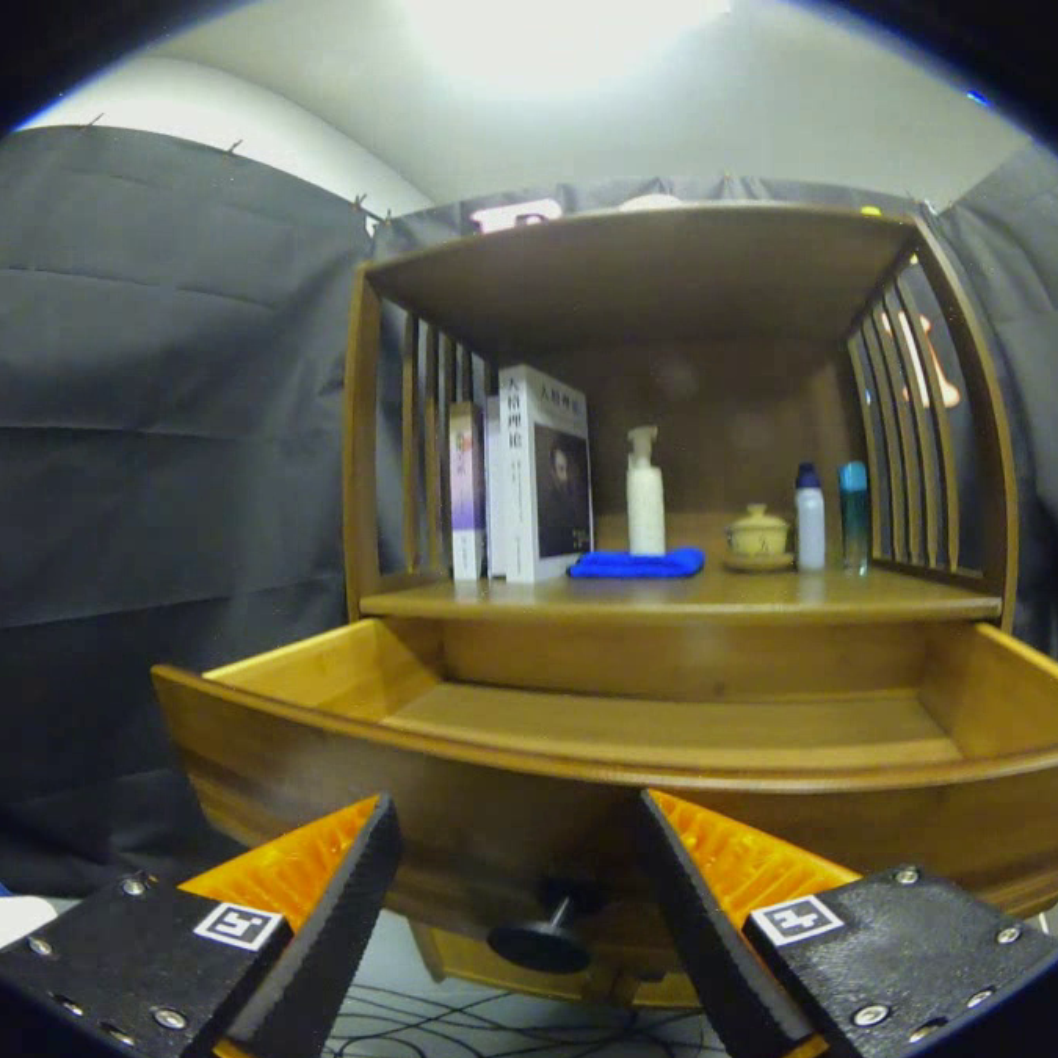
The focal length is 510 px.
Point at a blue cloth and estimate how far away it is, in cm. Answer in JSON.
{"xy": [619, 566], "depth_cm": 56.9}
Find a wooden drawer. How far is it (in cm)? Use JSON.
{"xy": [898, 742], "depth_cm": 29.9}
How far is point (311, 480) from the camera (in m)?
1.088
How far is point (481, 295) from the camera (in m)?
0.499
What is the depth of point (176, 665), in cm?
81.2
